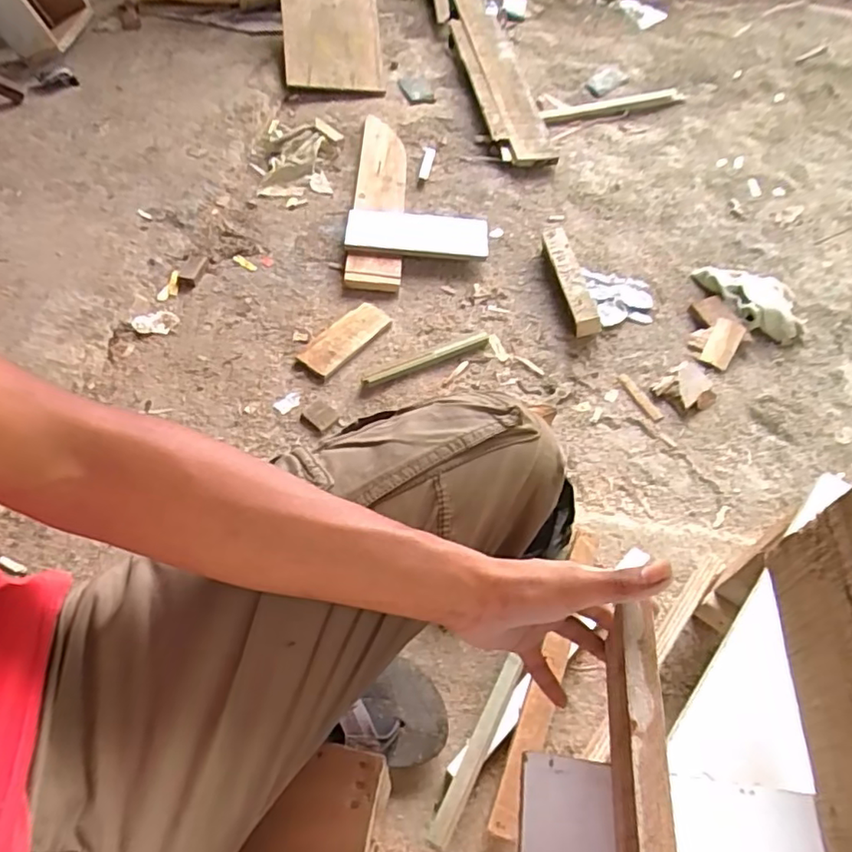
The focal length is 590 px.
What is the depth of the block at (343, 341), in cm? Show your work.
Edge pixels: (308, 370), (379, 309)
Actual size ≈ 15.7 cm
Size in pixels = √((379 - 308)² + (370 - 309)²) = 94 px
Depth = focal length × actual size / size in pixels = 590 × 15.7 / 94 = 98.5 cm
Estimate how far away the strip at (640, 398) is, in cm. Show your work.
Edge pixels: (619, 375), (660, 421)
Actual size ≈ 9.9 cm
Size in pixels = √((660 - 619)² + (421 - 375)²) = 62 px
Depth = focal length × actual size / size in pixels = 590 × 9.9 / 62 = 94.2 cm
